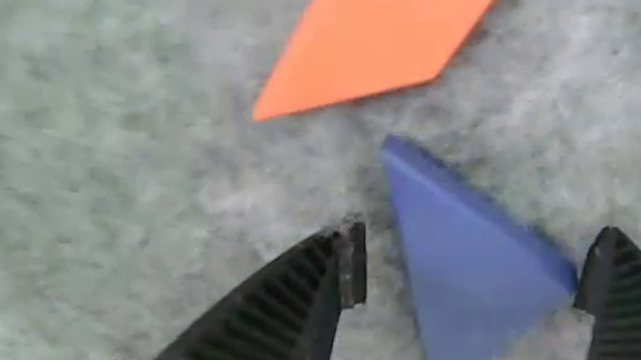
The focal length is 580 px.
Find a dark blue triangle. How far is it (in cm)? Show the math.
Location: (486, 277)
Opposite edges: (406, 267), (541, 238)
Span in the image = √((541 − 406)² + (267 − 238)²) = 138 px
Real span ≈ 2.9 cm
Depth = focal length × real span / span in the image = 580 × 2.9 / 138 = 12.2 cm
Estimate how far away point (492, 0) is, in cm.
10.7
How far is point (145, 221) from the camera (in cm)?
13.5
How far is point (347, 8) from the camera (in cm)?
9.8
